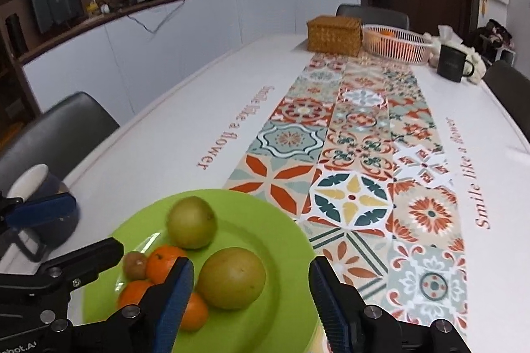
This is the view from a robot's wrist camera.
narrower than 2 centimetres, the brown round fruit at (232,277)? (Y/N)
N
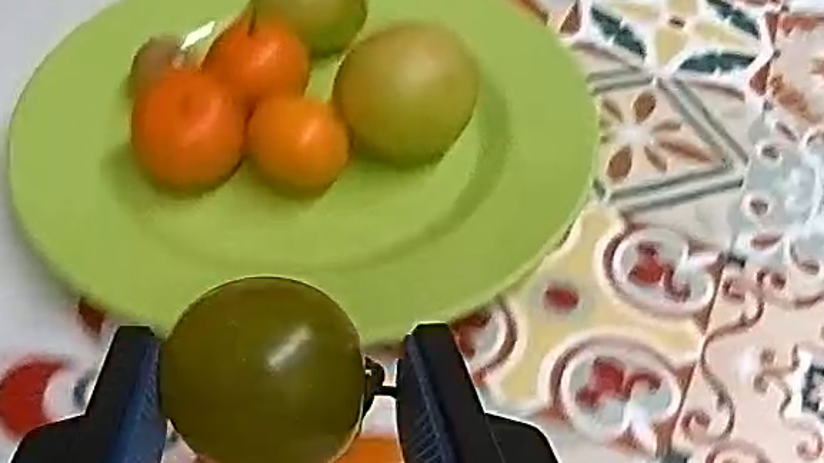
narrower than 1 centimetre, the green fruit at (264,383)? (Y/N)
N
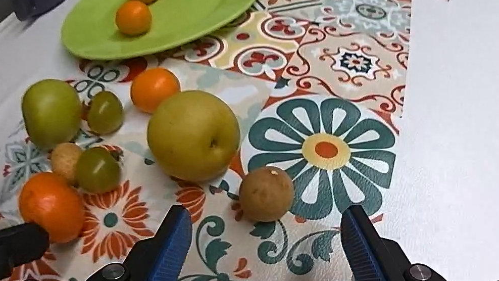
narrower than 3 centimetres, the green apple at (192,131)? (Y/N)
N
